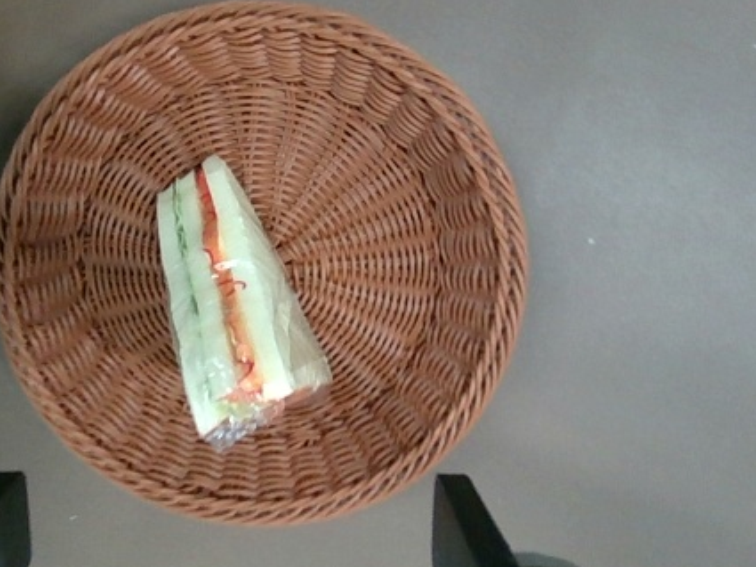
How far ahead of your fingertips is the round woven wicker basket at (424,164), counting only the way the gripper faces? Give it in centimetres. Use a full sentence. The approach-axis offset between the TCP and the round woven wicker basket at (424,164) is 24.2 centimetres.
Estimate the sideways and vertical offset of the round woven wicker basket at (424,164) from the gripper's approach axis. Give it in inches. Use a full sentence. In the end effector's frame, pointing the fingers straight at the round woven wicker basket at (424,164) calls for a shift of 3.6 inches right and 2.7 inches up.
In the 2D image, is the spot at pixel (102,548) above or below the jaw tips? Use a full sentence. In the 2D image, the spot at pixel (102,548) is below the jaw tips.
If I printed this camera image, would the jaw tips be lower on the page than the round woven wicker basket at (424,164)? Yes.
